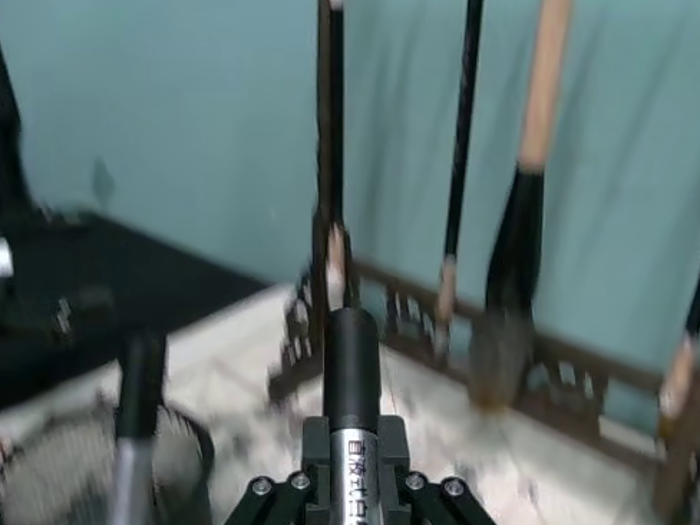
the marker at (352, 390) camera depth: 0.161 meters.
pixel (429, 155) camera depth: 0.465 meters.
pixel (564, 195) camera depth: 0.398 meters.
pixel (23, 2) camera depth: 0.681 meters.
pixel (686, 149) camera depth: 0.341 meters.
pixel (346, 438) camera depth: 0.154 meters.
